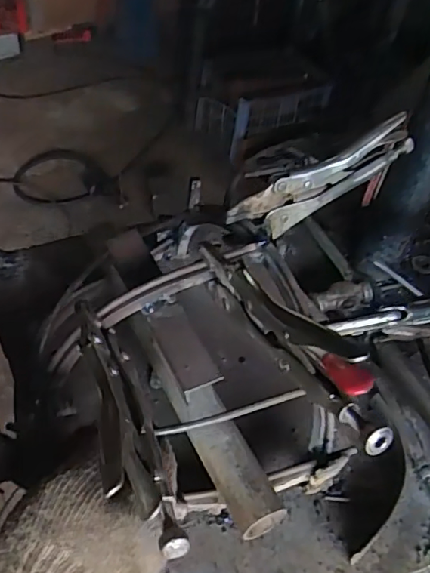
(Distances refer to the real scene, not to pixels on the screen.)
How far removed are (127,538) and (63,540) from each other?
1.20 inches

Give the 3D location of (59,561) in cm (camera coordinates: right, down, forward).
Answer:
(-7.0, 12.4, 24.6)

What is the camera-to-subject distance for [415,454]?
0.425 m

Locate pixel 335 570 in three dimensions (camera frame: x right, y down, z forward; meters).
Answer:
(0.079, 0.186, 0.364)

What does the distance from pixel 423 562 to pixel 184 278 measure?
0.251m

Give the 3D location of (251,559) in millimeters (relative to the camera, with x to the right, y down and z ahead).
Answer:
(24, 179, 361)

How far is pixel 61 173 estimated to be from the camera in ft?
6.028

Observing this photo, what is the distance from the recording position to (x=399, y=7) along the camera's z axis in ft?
3.723

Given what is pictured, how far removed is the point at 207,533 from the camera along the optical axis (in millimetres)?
370

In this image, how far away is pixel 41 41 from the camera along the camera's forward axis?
2262mm

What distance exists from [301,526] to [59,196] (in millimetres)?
1574

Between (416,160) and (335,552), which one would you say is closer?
(335,552)

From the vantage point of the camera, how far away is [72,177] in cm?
182.3

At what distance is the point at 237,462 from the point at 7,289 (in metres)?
0.270

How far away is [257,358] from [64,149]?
1711mm

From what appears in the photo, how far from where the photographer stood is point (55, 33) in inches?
93.50

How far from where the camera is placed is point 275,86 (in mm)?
1897

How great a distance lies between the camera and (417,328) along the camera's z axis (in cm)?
52.5

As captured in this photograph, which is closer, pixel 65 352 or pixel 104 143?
pixel 65 352

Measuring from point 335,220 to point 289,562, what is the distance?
0.399 metres

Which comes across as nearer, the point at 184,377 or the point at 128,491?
the point at 128,491

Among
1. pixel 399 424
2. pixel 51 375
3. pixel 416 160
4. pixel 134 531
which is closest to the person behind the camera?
pixel 134 531

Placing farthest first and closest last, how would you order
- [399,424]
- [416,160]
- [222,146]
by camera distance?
[222,146] → [416,160] → [399,424]
